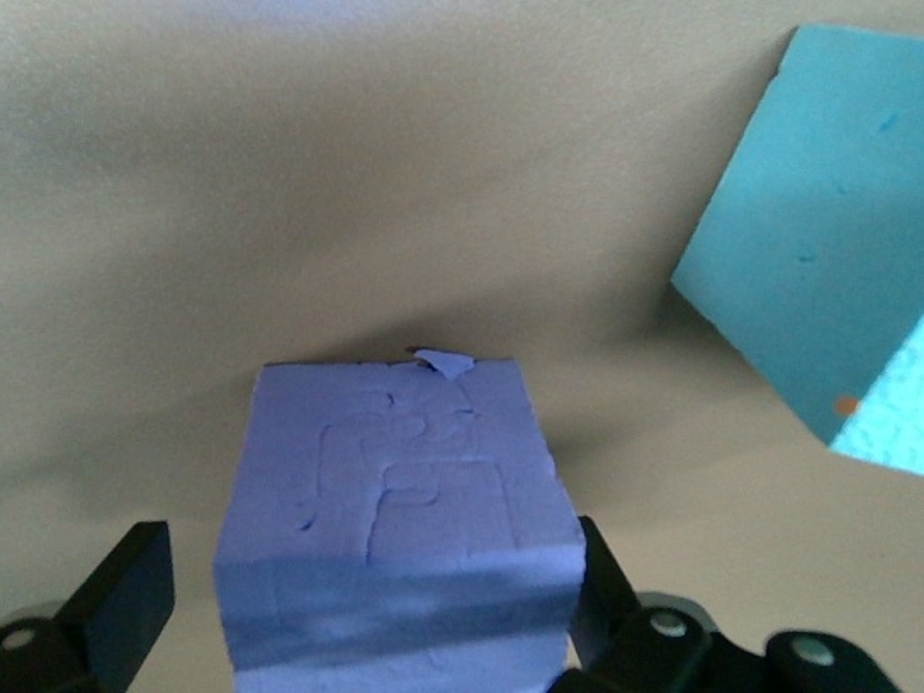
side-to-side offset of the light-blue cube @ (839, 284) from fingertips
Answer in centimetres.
right by 7.4 centimetres
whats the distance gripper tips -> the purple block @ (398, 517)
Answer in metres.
approx. 0.057 metres
